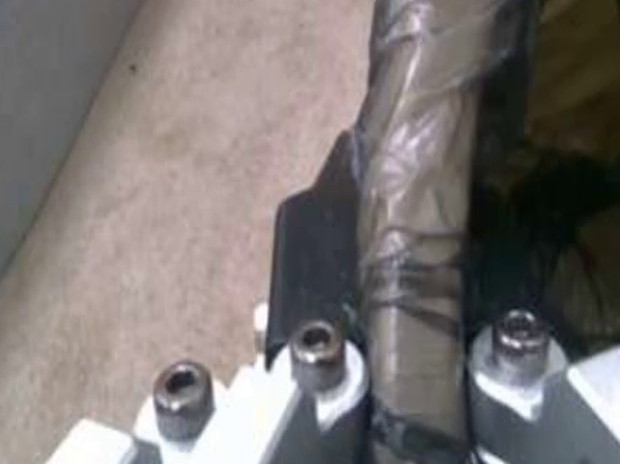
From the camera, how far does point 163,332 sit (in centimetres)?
64.2

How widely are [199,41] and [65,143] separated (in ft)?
0.661

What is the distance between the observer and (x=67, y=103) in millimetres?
839

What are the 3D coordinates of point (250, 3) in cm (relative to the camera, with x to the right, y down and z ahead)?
(-8.2, -23.6, 94.2)

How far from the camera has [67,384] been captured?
0.639m

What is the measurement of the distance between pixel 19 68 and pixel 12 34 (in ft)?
0.095

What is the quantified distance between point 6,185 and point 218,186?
23.0cm

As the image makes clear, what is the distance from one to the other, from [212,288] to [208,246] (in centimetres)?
4.8

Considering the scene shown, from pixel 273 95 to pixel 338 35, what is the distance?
0.349ft

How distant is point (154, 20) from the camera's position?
97.2cm

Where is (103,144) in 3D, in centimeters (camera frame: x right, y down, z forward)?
(-25.0, -8.0, 84.0)

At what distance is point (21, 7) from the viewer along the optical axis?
30.34 inches

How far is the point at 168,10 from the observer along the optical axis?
0.979 m

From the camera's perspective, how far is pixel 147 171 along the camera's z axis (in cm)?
79.1

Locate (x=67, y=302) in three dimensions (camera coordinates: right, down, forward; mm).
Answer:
(-243, 52, 702)

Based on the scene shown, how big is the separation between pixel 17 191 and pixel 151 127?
16.0 cm

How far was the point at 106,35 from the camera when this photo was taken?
91.7 cm

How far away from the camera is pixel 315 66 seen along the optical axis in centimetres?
82.3
